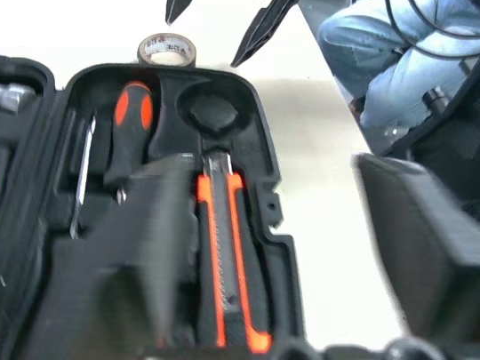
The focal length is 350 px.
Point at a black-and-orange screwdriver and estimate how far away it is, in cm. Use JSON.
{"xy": [133, 108], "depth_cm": 24.2}
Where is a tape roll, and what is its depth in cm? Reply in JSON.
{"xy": [165, 48], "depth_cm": 31.2}
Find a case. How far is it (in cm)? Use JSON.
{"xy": [23, 253], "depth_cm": 17.4}
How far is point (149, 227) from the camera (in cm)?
7.1
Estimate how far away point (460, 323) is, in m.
0.068
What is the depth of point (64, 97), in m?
0.236
